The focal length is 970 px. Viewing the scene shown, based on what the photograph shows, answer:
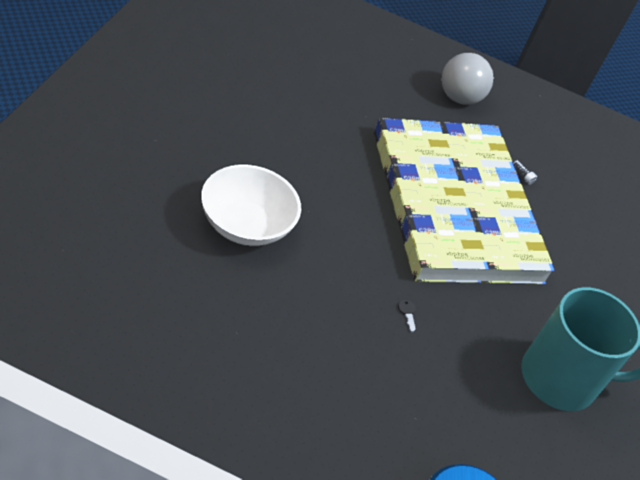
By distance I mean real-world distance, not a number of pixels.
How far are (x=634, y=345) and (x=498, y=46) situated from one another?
185.1cm

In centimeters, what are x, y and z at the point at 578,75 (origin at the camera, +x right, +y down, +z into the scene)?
(56.3, -35.9, 211.3)

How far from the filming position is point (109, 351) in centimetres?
91.2

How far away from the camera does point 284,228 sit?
104.3 centimetres

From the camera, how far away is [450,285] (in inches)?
42.03

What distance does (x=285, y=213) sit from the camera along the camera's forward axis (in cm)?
105.9

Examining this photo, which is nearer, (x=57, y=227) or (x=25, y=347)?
(x=25, y=347)

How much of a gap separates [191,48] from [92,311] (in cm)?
43.2

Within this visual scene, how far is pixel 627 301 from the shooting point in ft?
3.659

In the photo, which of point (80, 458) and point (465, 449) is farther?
point (465, 449)

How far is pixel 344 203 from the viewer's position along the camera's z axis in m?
1.113

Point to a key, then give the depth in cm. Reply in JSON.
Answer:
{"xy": [408, 312], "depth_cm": 102.4}

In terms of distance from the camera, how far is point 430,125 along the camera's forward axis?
3.941 feet

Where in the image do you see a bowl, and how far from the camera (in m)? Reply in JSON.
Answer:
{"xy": [250, 204], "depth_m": 1.072}

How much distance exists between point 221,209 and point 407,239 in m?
0.209

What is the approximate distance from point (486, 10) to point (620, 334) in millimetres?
1953

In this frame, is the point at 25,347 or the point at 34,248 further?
the point at 34,248

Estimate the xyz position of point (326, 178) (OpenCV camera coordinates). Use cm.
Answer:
(0.8, -7.2, 113.3)

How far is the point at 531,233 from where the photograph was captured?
3.661ft
